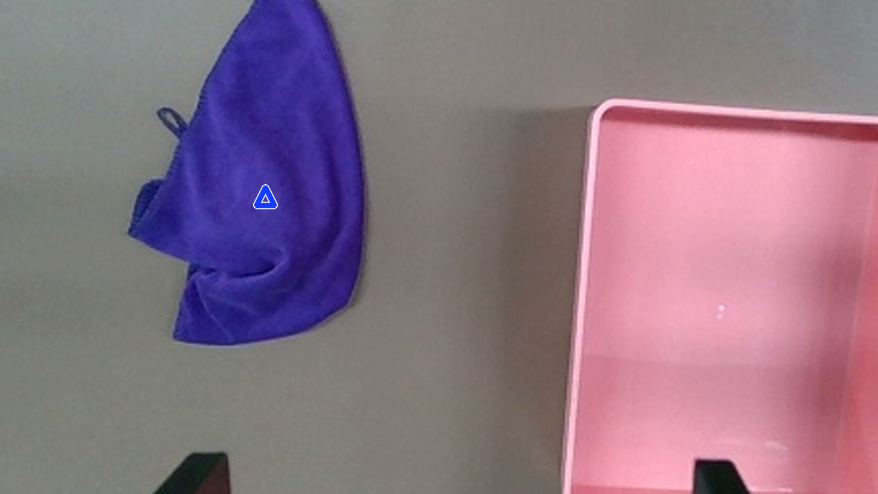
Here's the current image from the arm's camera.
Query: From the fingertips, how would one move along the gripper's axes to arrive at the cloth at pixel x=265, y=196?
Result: 169 mm left, 7 mm up, 405 mm forward
